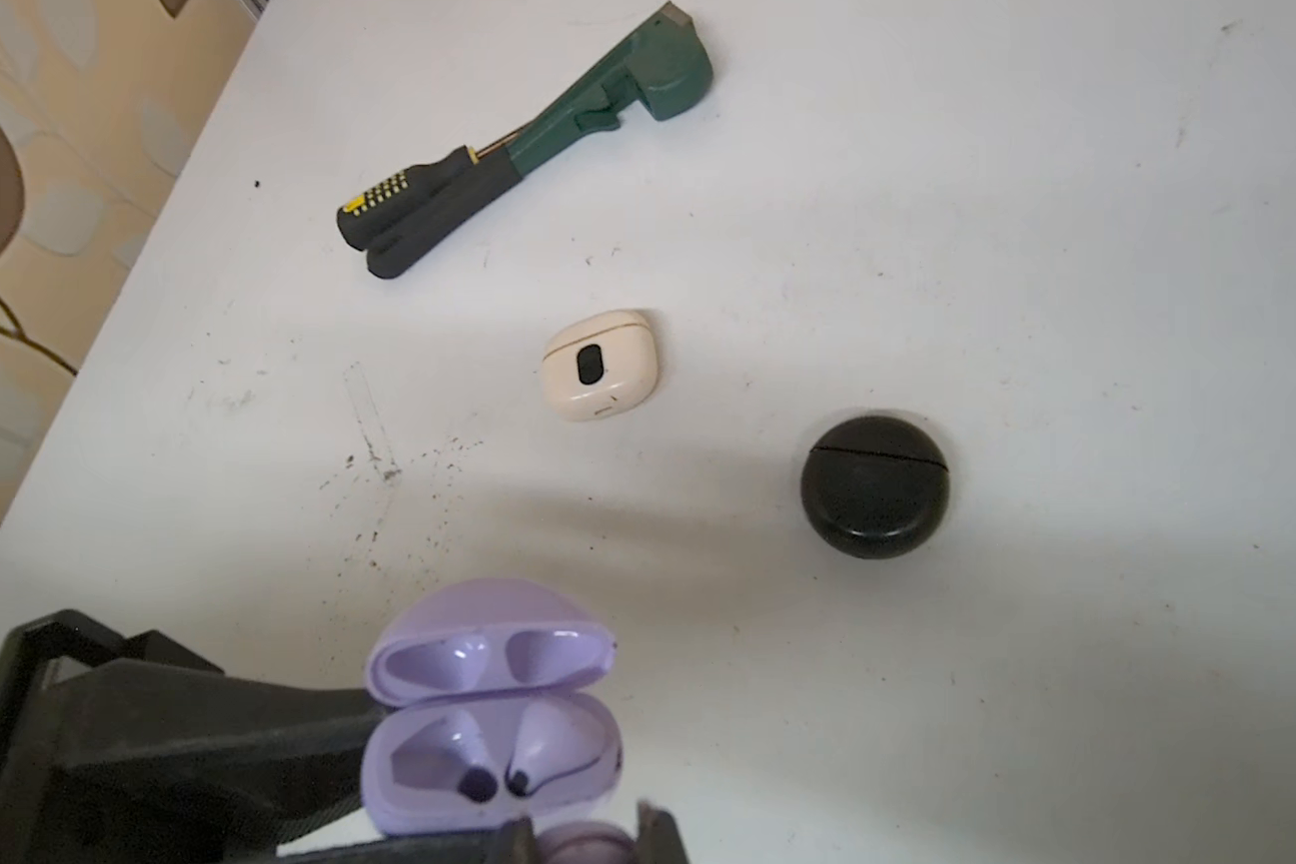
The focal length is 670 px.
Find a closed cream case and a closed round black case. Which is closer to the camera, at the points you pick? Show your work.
Closed cream case: at (600, 366), depth ≈ 29.7 cm
Closed round black case: at (873, 483), depth ≈ 23.8 cm
Compare the depths: 23.8 < 29.7
Answer: closed round black case
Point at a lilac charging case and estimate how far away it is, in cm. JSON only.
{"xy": [431, 772], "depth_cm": 12.2}
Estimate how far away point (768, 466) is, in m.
0.275
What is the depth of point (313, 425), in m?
0.392
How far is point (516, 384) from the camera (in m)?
0.342
